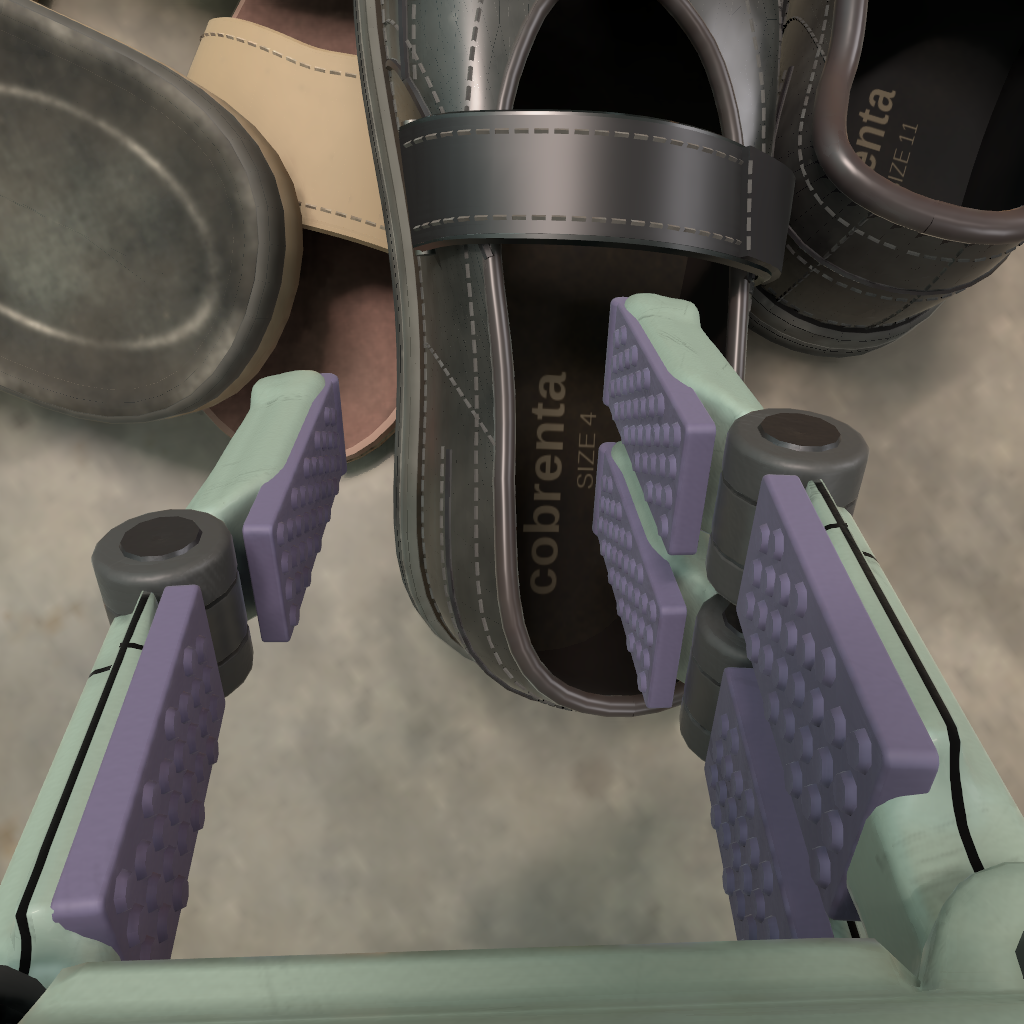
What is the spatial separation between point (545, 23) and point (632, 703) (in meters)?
0.15

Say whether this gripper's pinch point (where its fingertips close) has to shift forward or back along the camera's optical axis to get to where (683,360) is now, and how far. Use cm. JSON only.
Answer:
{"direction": "back", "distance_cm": 2.1}

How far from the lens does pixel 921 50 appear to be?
0.754ft

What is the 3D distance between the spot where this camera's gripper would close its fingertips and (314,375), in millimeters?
30

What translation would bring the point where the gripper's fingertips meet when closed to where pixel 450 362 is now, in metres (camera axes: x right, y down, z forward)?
(-0.007, -0.024, 0.041)

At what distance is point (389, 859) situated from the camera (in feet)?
0.76

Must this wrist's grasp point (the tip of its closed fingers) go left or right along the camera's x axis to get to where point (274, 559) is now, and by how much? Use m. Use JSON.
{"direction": "left", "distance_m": 0.023}

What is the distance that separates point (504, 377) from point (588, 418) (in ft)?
0.17

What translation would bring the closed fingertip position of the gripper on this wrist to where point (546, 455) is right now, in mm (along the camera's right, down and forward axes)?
(14, -7, 74)

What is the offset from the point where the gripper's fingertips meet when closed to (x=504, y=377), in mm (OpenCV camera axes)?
(5, -19, 29)

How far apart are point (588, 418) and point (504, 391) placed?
52mm

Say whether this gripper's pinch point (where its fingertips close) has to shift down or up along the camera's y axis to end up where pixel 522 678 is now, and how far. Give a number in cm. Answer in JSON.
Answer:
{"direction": "down", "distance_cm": 3.8}

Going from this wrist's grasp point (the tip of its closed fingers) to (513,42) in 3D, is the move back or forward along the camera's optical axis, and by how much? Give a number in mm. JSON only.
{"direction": "forward", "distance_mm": 28}

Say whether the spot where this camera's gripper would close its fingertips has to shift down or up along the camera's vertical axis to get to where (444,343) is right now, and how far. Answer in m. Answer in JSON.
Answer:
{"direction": "up", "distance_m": 0.028}

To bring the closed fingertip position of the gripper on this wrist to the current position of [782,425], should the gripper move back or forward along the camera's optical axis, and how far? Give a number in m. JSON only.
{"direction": "back", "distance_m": 0.038}

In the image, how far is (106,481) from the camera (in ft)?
0.78

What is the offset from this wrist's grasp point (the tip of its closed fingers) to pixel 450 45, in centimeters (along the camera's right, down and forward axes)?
(-0.6, -8.1, 2.8)

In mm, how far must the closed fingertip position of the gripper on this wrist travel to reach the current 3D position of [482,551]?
34

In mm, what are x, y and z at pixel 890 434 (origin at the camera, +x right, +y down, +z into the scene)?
(109, -22, 241)

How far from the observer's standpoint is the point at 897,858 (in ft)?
0.17
